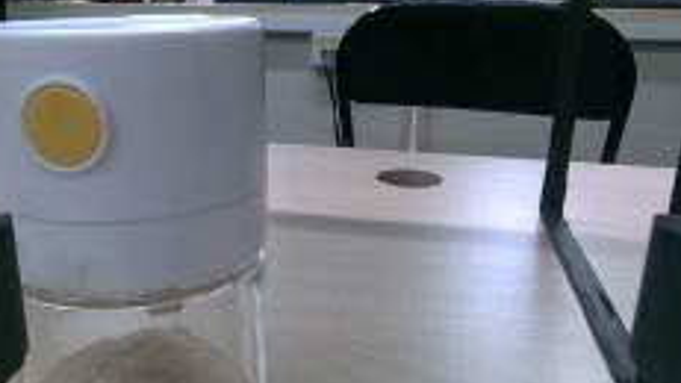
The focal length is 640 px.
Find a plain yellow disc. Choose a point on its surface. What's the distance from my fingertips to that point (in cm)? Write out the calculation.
Where the fingertips would meet: at (317, 242), depth ≈ 11.2 cm
Plain yellow disc: at (63, 119), depth ≈ 11.8 cm
Ahead = object depth − fingertip depth = 11.8 − 11.2 = 0.6 cm
Right of the fingertips ≈ -4.6 cm
Down from the fingertips ≈ -2.2 cm
Total distance = √(ahead² + right² + down²) = √(0.6² + (-4.6)² + (-2.2)²) = 5.1 cm
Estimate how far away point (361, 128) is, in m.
1.637
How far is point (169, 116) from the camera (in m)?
0.120
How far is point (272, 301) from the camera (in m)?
0.313
